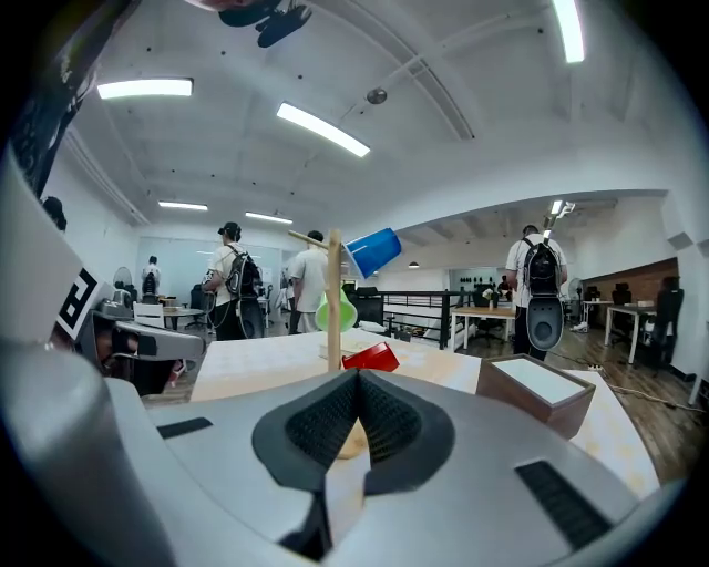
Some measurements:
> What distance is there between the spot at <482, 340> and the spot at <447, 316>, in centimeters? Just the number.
143
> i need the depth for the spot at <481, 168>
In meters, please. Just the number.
1.95
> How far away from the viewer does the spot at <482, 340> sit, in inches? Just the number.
115
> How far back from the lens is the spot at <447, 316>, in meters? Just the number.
2.46
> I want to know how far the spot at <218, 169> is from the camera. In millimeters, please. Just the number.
2970
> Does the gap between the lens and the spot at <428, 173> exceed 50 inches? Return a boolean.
true
